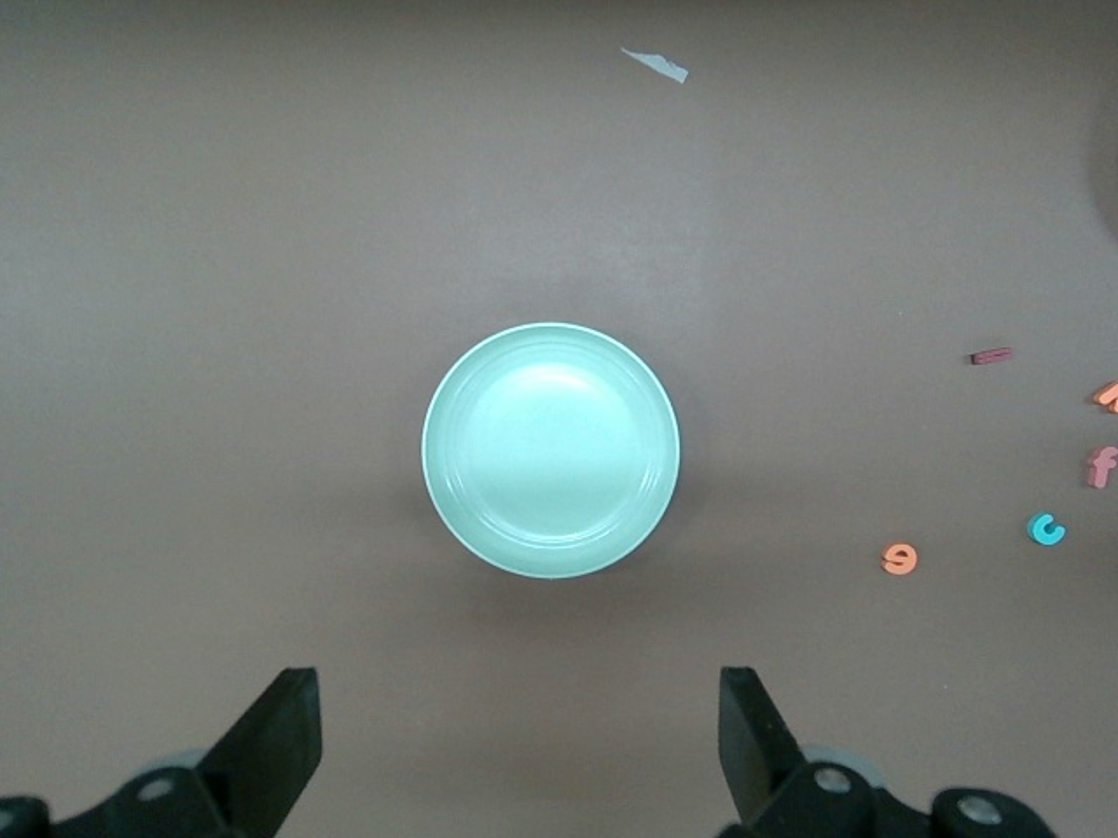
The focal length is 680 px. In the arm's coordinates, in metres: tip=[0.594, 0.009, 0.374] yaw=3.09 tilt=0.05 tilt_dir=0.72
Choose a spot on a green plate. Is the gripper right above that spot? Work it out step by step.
Green plate: pixel (549, 428)
Going straight down, the gripper lands at: (570, 445)
Offset right in the image ≈ -0.017 m
Offset up in the image ≈ 0.014 m
Image right, in the arm's axes = (cos(yaw), sin(yaw)) = (cos(3.09), sin(3.09)) = (-0.999, 0.052)
Image up, in the arm's axes = (-sin(yaw), cos(yaw)) = (-0.052, -0.999)
Move = offset right * image right + offset up * image up = -0.017 * (-0.999, 0.052) + 0.014 * (-0.052, -0.999) = (0.016, -0.015) m
Target = tip + move = (0.594, 0.009) + (0.016, -0.015) = (0.610, -0.006) m
Length of the move = sqrt(0.016^2 + (-0.015)^2) = 0.022 m
Lined up (within 0.02 m)? 0.022 >= 0.02, so no
